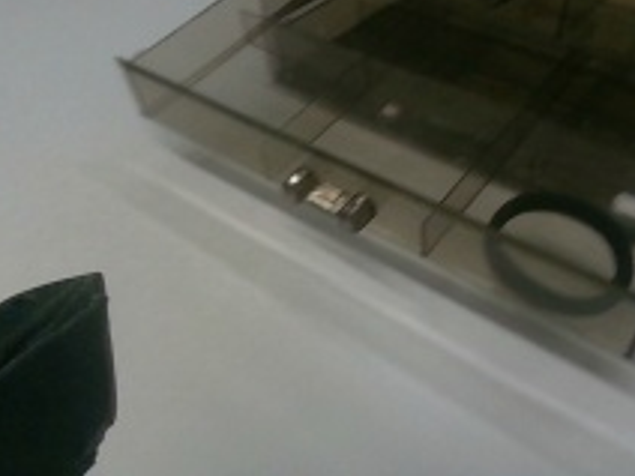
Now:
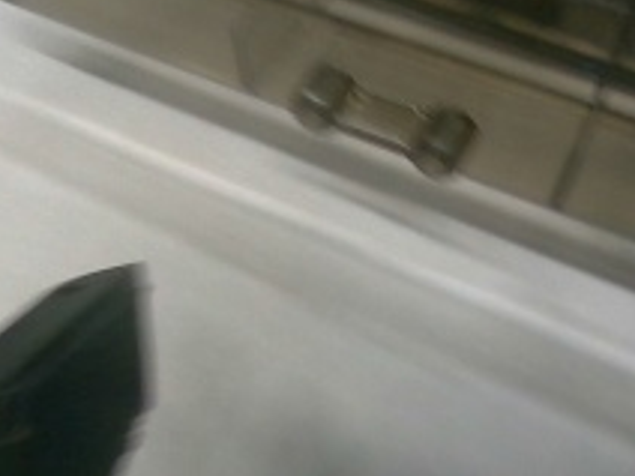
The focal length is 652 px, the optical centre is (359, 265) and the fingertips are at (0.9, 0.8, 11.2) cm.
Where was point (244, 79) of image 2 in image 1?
[266, 173]
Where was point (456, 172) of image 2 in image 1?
[365, 231]
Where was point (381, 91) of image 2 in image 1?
[330, 184]
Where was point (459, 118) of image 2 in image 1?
[366, 201]
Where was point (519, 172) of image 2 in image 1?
[403, 234]
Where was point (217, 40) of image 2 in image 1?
[253, 151]
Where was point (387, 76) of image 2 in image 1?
[334, 178]
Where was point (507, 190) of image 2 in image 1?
[398, 245]
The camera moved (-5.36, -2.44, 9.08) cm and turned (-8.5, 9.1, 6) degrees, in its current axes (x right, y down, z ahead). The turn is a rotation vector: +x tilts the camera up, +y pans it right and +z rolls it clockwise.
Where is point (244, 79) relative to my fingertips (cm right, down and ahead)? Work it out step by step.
Match in image 1: (266, 173)
Lens distortion: small
Corrected for the turn = (266, 173) rotated by (8.5, -9.1, -6) degrees = (137, 83)
Shift in x = 137 - 244 = -107 px
Pixels from centre = 137 - 359 = -222 px
Depth = (focal length * move right - pixels from centre * move ahead) / shift = (652 * (-5.36) - (-222) * 9.08) / (-107) = (-3494.72 - (-2015.76)) / (-107) = -1478.96 / (-107) = 13.8 cm
Right of the camera = (x - centre x) * depth / focal length = (244 - 359) * 13.8 / 652 = -2.4 cm
Down from the camera = (y - centre y) * depth / focal length = (79 - 265) * 13.8 / 652 = -3.9 cm
From the fingertips = (right, down, depth) - fingertips = (-2.4, -3.9, 13.8) - (0.9, 0.8, 11.2) = (-3.3, -4.7, 2.6) cm
Is that point where the fingertips would close? no
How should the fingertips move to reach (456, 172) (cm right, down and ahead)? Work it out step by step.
Match in image 1: (365, 231)
Lens distortion: small
Corrected for the turn = (365, 231) rotated by (8.5, -9.1, -6) degrees = (251, 137)
Shift in x = 251 - 456 = -205 px
Pixels from centre = 251 - 359 = -108 px
Depth = (focal length * move right - pixels from centre * move ahead) / shift = (652 * (-5.36) - (-108) * 9.08) / (-205) = (-3494.72 - (-980.64)) / (-205) = -2514.08 / (-205) = 12.3 cm
Right of the camera = (x - centre x) * depth / focal length = (456 - 359) * 12.3 / 652 = 1.8 cm
Down from the camera = (y - centre y) * depth / focal length = (172 - 265) * 12.3 / 652 = -1.8 cm
From the fingertips = (right, down, depth) - fingertips = (1.8, -1.8, 12.3) - (0.9, 0.8, 11.2) = (0.9, -2.6, 1.1) cm
Is that point where the fingertips would close? no
